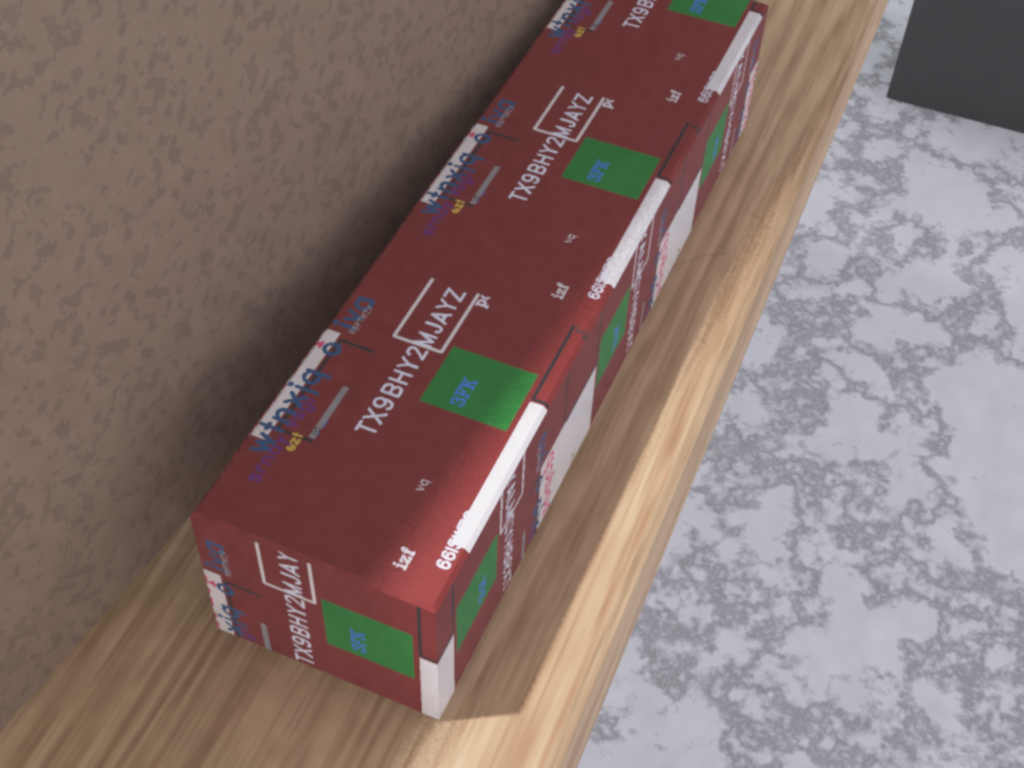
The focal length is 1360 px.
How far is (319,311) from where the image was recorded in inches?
11.04

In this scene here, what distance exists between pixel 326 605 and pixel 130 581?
5.1 cm

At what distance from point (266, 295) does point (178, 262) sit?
1.28 inches

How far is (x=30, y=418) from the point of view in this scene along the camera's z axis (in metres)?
0.208

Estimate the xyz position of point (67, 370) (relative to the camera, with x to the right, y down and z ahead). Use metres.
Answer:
(-0.069, -0.002, 0.211)

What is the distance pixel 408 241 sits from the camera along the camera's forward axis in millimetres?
264

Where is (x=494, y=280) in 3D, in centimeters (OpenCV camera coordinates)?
(-0.3, -2.0, 25.8)

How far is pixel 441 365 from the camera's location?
244 mm

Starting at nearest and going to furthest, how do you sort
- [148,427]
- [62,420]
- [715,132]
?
[62,420], [148,427], [715,132]

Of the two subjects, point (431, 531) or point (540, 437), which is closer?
point (431, 531)

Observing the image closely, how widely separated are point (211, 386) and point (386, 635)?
0.062m

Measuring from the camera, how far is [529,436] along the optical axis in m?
0.234

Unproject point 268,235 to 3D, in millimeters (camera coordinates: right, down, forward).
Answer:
(-45, -27, 250)

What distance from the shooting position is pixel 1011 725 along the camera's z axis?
109.7 centimetres

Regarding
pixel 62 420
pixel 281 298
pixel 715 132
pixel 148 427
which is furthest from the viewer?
pixel 715 132

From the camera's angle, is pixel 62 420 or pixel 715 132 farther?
pixel 715 132

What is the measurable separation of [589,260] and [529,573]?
6.1 cm

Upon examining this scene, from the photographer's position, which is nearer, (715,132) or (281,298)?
(281,298)

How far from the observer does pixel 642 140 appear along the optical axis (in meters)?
0.287

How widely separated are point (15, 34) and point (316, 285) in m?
0.107

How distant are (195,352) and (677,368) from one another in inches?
4.15

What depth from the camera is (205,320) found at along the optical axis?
24.2cm

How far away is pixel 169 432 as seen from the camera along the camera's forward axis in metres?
0.246
